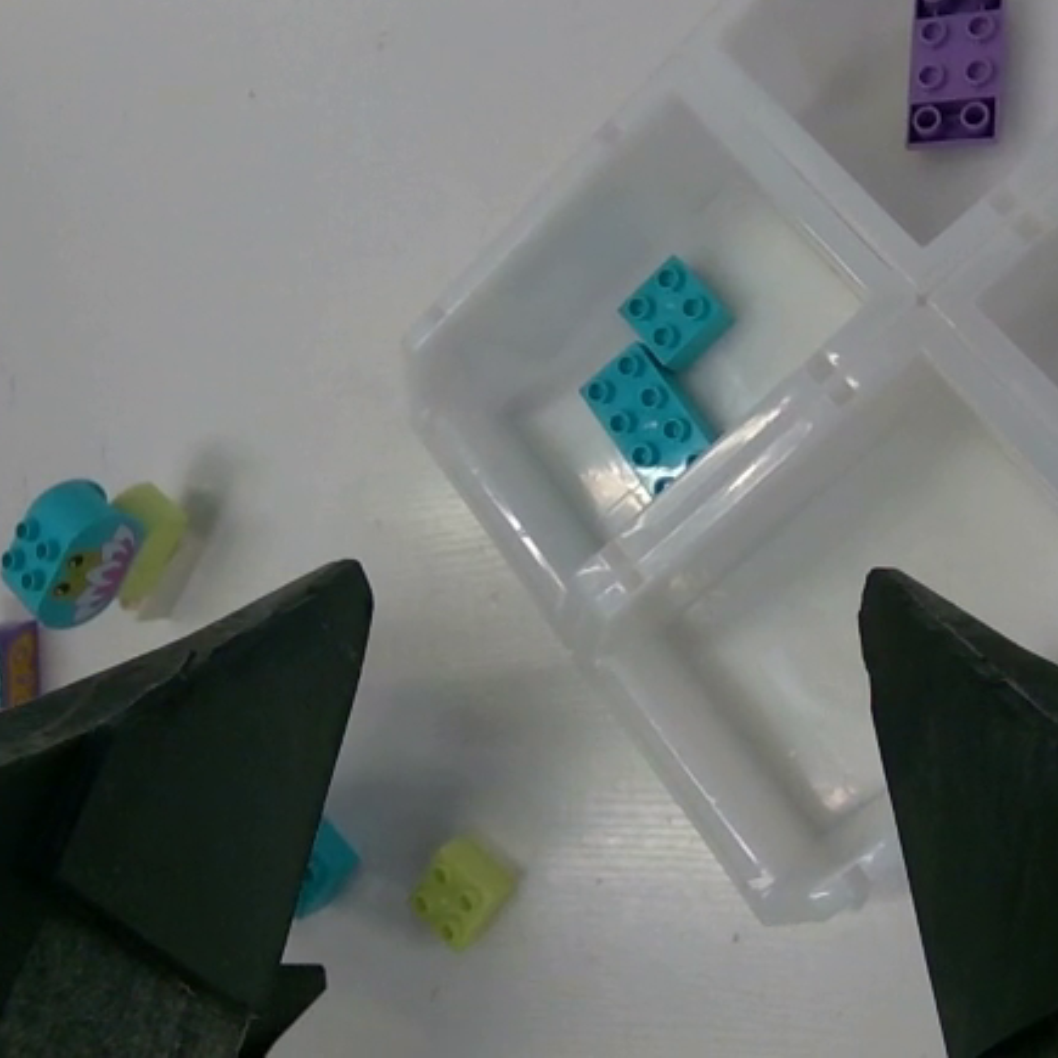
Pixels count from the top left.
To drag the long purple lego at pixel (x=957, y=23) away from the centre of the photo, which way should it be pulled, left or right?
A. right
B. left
A.
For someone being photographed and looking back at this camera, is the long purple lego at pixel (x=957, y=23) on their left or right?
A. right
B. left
B.
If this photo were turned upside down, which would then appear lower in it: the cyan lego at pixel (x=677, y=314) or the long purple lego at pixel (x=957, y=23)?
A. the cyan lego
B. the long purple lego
B.
